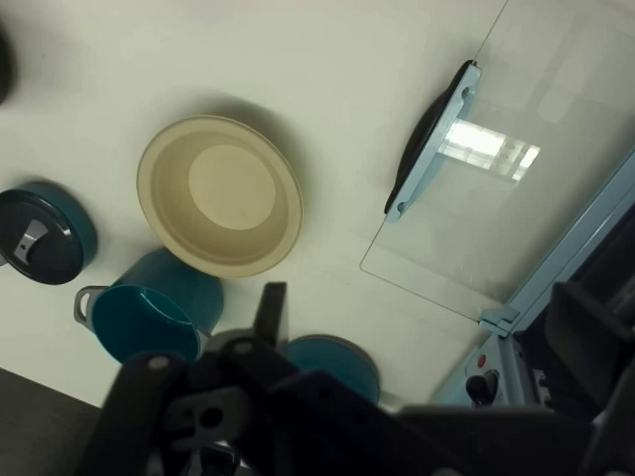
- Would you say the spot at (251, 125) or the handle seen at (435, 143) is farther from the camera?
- the spot at (251, 125)
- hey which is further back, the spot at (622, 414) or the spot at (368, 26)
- the spot at (368, 26)
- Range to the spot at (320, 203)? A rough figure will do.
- around 462 millimeters
